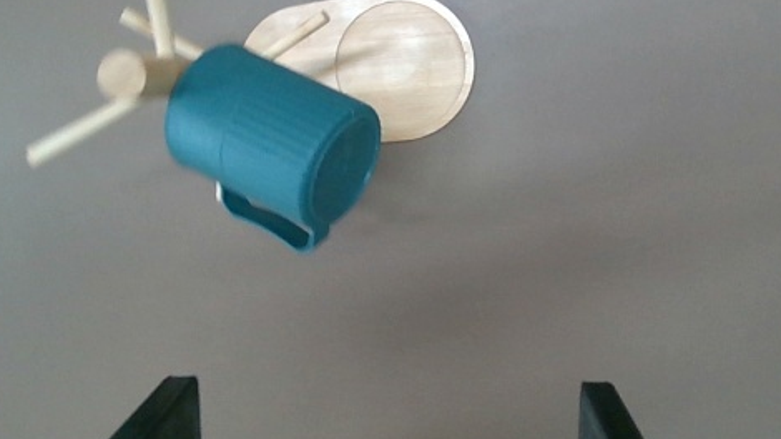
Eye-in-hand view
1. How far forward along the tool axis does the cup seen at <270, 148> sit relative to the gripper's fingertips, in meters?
0.189 m ahead.
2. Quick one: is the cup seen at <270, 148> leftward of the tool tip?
Yes
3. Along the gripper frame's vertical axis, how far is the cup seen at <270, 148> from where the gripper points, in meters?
Shift 0.045 m up.
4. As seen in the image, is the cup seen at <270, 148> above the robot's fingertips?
Yes.
